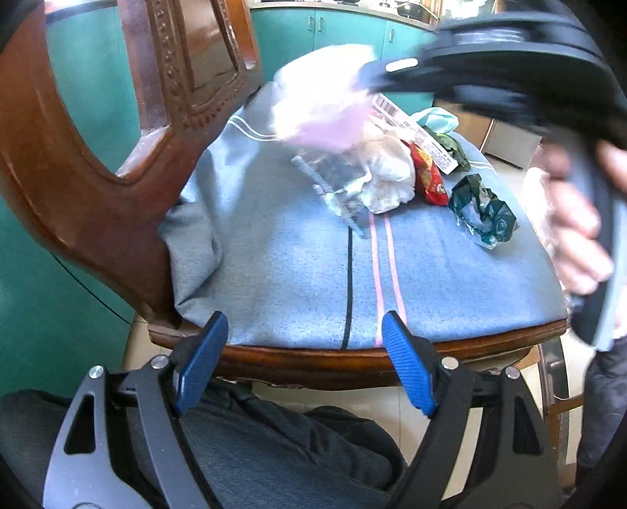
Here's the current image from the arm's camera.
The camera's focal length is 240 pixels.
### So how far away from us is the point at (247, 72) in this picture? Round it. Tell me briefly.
The distance between the lens and the point at (247, 72) is 0.26 m.

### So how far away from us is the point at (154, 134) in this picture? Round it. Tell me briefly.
The distance between the lens and the point at (154, 134) is 0.12 m.

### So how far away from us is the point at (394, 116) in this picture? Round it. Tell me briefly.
The distance between the lens and the point at (394, 116) is 0.25 m.

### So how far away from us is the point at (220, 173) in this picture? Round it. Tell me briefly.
The distance between the lens and the point at (220, 173) is 0.25 m.

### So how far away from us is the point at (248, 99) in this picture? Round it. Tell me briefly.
The distance between the lens and the point at (248, 99) is 0.30 m.

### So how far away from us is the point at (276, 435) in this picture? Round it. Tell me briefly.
The distance between the lens and the point at (276, 435) is 0.17 m.

